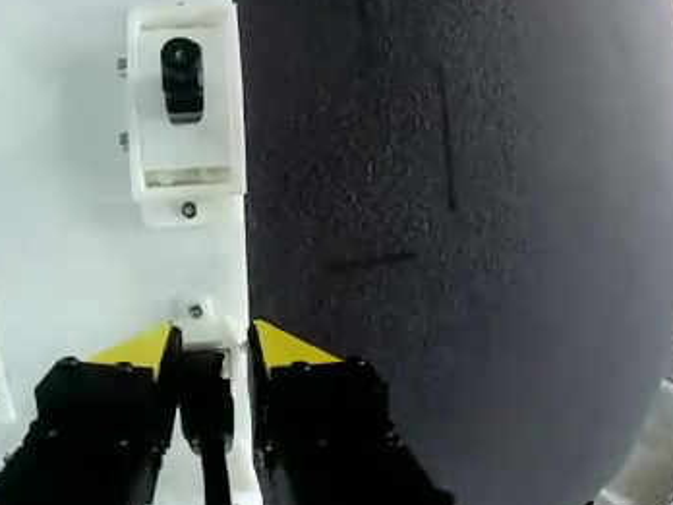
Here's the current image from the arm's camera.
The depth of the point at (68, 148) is 98mm.
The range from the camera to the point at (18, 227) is 96mm.
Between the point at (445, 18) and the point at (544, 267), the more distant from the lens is the point at (544, 267).
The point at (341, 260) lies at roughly 147mm from the camera.
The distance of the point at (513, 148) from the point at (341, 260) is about 95mm.
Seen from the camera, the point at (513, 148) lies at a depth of 170mm.
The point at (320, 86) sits 131mm from the camera.
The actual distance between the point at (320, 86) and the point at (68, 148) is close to 84mm.
